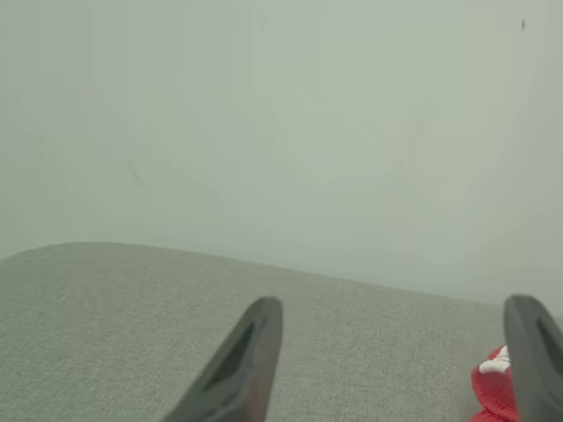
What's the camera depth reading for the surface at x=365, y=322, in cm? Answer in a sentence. The camera sees the surface at x=365, y=322 at a depth of 41.4 cm.
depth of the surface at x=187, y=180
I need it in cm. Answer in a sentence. Looking through the camera, the surface at x=187, y=180 is about 68.5 cm away.
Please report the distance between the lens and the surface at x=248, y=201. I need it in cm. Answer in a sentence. Looking through the camera, the surface at x=248, y=201 is about 67.3 cm away.
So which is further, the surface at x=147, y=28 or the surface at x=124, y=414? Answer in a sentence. Of the surface at x=147, y=28 and the surface at x=124, y=414, the one farther from the camera is the surface at x=147, y=28.
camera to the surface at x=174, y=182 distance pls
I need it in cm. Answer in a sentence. The photo places the surface at x=174, y=182 at a depth of 68.9 cm.
